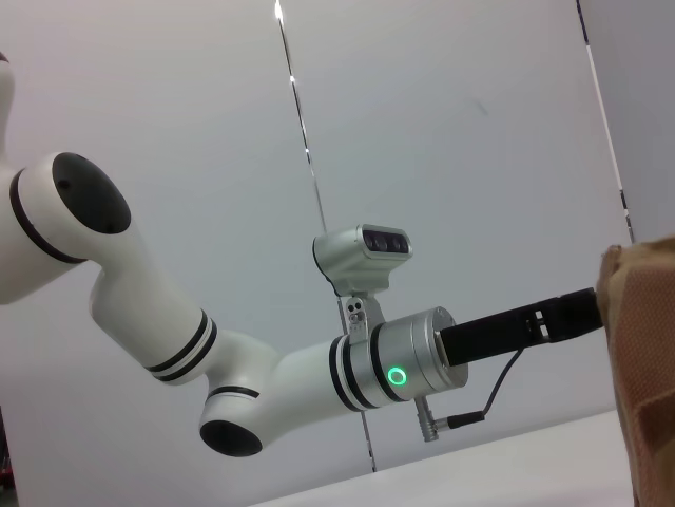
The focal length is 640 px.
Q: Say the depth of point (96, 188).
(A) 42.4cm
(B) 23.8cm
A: A
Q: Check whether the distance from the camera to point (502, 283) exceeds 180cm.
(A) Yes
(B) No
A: B
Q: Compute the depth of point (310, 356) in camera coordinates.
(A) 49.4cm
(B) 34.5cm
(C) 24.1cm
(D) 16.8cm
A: A
